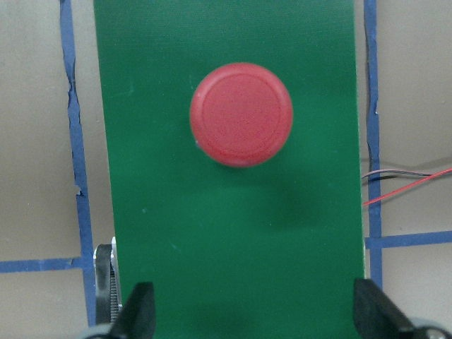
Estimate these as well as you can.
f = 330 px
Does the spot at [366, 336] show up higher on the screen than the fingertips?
no
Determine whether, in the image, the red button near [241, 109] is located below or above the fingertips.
above
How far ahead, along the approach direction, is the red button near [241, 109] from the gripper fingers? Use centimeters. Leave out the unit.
1.3
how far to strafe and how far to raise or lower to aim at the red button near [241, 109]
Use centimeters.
left: 0.5, up: 8.6
